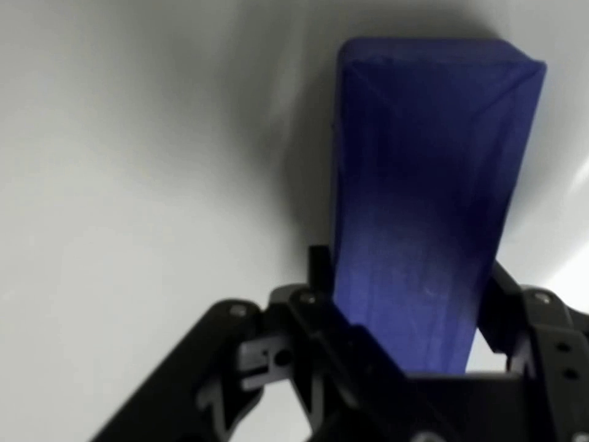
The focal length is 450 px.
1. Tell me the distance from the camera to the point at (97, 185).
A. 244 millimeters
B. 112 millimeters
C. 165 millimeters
C.
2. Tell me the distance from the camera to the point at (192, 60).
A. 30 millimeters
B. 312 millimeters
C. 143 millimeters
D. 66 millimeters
C.
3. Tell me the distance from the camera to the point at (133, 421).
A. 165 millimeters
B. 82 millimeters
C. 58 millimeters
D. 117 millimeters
B.
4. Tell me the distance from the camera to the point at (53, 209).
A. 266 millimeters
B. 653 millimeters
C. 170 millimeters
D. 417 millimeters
C.
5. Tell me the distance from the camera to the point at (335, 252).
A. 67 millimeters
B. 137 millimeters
B.
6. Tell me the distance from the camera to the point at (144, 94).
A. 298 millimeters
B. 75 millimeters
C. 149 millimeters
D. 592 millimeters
C.
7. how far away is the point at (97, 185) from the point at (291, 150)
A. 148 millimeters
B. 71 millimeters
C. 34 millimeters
B.
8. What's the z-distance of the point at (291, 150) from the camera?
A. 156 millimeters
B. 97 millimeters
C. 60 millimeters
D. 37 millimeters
A.
